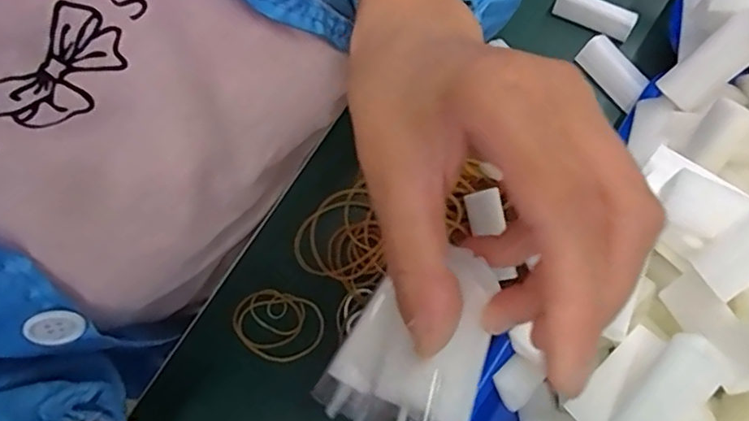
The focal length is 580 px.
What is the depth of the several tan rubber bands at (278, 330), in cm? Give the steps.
Edges: (231, 324), (325, 324)
Real span ~ 5.0 cm
Span in pixels = 325 - 231 = 94 px
Distance from the camera = focal length * real span / span in pixels = 580 * 5.0 / 94 = 30.9 cm
